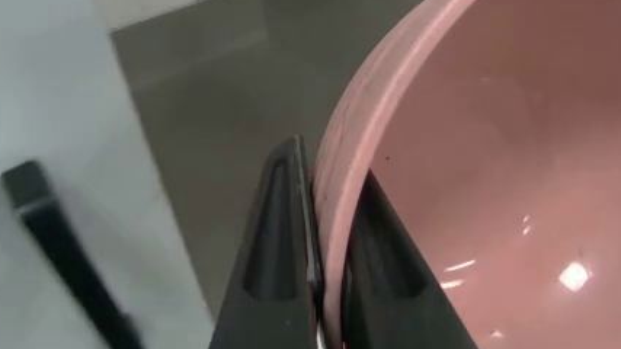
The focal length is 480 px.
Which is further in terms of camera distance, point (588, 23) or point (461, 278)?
point (461, 278)

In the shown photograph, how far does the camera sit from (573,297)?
163mm

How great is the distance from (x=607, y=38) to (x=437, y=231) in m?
0.072

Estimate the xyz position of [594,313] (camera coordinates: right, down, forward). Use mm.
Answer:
(92, 45, 160)

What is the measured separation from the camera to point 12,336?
17.2cm

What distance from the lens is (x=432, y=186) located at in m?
0.149

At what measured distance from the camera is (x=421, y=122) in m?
0.136

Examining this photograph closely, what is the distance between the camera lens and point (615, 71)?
0.466 ft

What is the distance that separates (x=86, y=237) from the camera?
173mm

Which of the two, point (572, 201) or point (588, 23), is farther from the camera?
point (572, 201)

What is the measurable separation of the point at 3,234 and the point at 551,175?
18.1cm

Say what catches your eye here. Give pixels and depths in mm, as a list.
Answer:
- bowl (572, 130): 154 mm

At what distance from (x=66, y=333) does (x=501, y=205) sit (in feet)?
0.576

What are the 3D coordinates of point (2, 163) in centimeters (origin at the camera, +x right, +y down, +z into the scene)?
(-9.4, -0.3, 13.8)

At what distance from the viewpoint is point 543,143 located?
0.156 meters

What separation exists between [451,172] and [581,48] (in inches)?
1.92

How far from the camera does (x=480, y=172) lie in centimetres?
15.5
